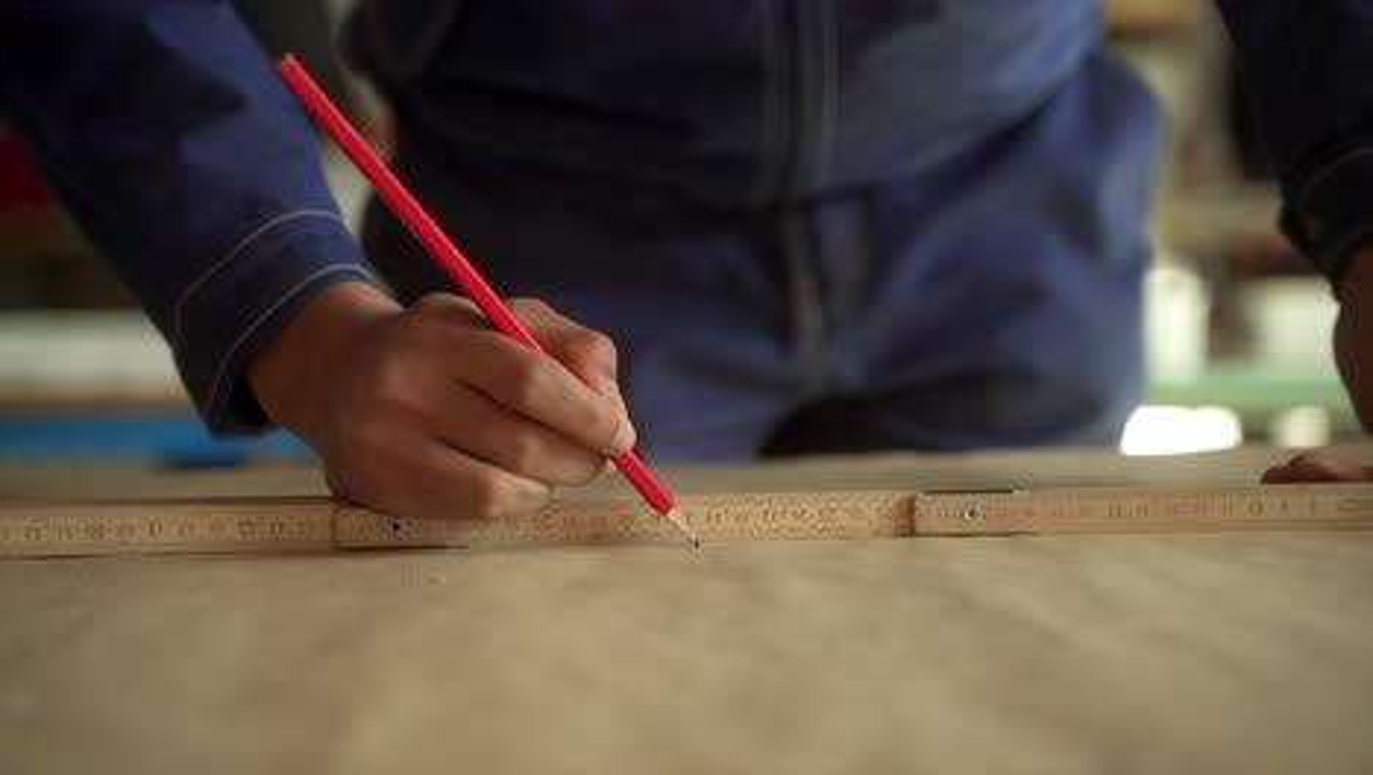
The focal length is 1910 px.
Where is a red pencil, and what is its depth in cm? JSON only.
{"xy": [453, 262], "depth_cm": 64.2}
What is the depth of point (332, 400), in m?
0.652
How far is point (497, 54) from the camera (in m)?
0.857
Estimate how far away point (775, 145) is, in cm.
84.0
